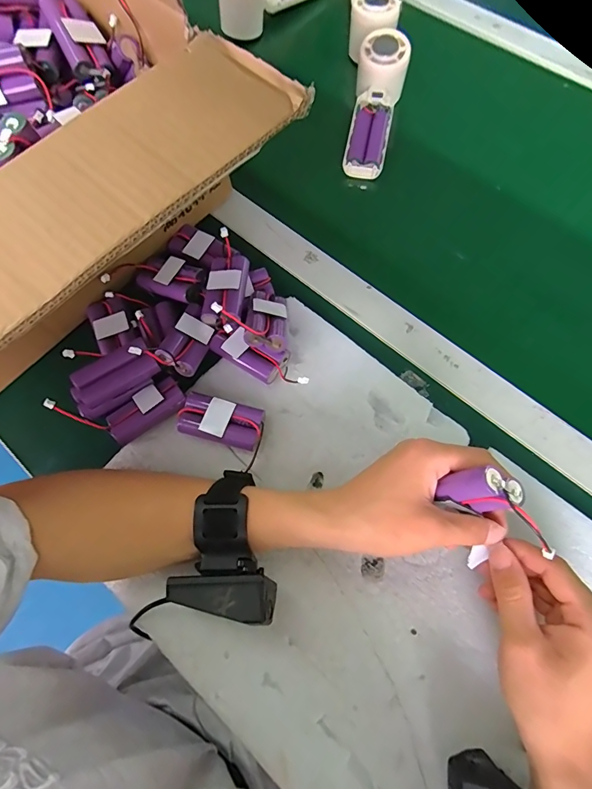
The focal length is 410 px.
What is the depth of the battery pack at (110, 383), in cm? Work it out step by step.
Edges: (81, 414), (154, 359)
Real span: about 7.8 cm
Span in the image = sqrt((154 - 81)^2 + (414 - 359)^2) = 91 px
Depth = focal length * real span / span in the image = 410 * 7.8 / 91 = 35.1 cm
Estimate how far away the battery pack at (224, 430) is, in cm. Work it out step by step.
Edges: (177, 416), (261, 441)
Real span: about 7.2 cm
Span in the image = sqrt((261 - 177)^2 + (441 - 416)^2) = 88 px
Depth = focal length * real span / span in the image = 410 * 7.2 / 88 = 33.5 cm
